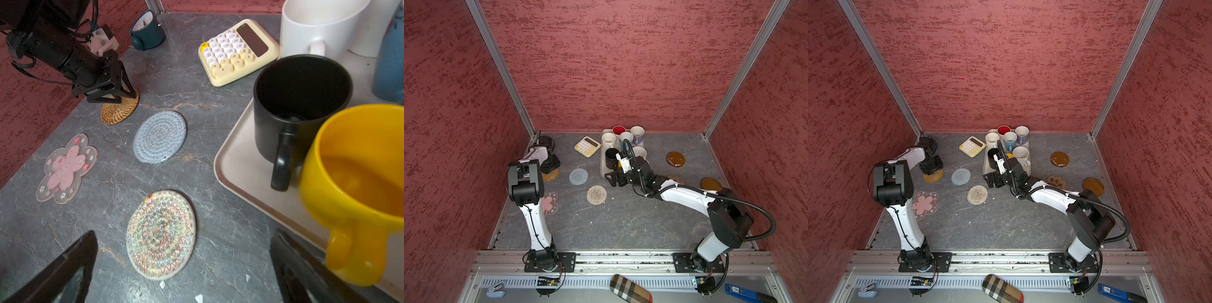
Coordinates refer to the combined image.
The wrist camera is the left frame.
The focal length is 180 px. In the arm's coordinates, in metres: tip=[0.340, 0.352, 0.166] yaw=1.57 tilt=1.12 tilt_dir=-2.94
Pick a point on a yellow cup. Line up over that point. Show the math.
Yellow cup: pixel (375, 183)
Where the gripper would land: (228, 257)
Offset right in the image ≈ 0.155 m
Offset up in the image ≈ 0.051 m
Image right, in the arm's axes = (cos(yaw), sin(yaw)) = (cos(1.57), sin(1.57)) = (0.001, 1.000)
Image up, in the arm's axes = (-sin(yaw), cos(yaw)) = (-1.000, 0.001)
Move = offset right × image right + offset up × image up = 0.155 × (0.001, 1.000) + 0.051 × (-1.000, 0.001) = (-0.051, 0.155) m
New position = tip + move = (0.340, 0.352) + (-0.051, 0.155) = (0.289, 0.507) m
Distance to move = √((-0.051)² + 0.155²) = 0.163 m
Lined up before the move (within 0.02 m)? 0.163 ≥ 0.02, so no
